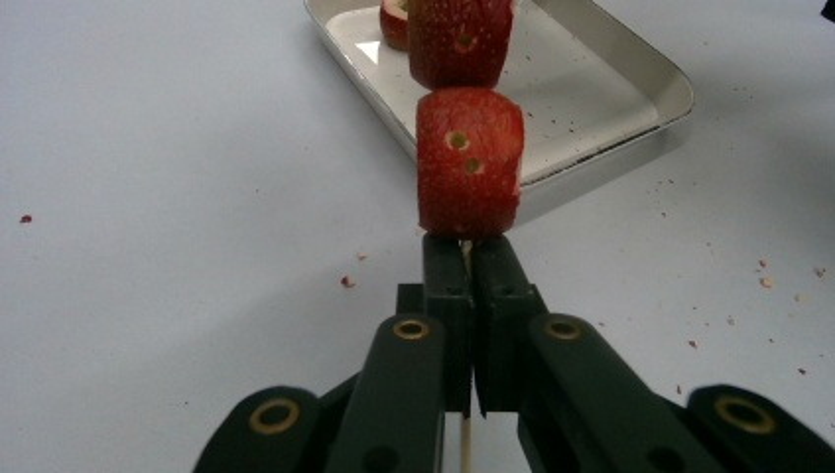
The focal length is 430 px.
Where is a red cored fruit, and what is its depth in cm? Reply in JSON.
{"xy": [459, 28], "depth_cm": 8.0}
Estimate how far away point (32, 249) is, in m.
0.126
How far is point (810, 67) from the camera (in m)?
0.270
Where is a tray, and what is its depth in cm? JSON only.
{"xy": [599, 89], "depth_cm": 21.4}
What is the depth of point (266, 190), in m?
0.152
